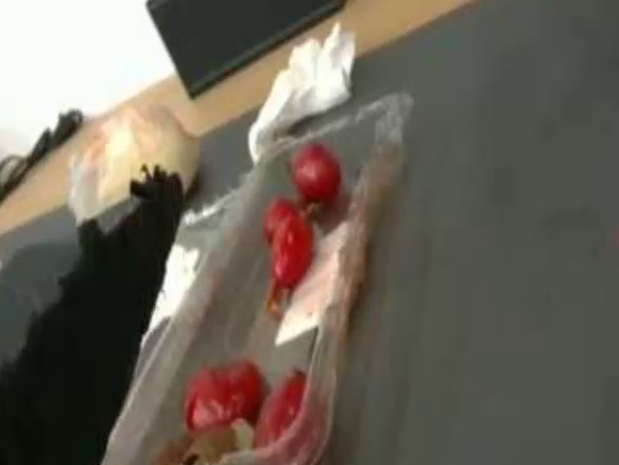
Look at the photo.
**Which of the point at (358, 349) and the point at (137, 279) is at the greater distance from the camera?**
The point at (358, 349).

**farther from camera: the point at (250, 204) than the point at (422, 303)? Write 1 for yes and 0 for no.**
1

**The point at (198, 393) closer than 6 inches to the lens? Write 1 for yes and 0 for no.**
0

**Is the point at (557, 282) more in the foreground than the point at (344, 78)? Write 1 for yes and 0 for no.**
1

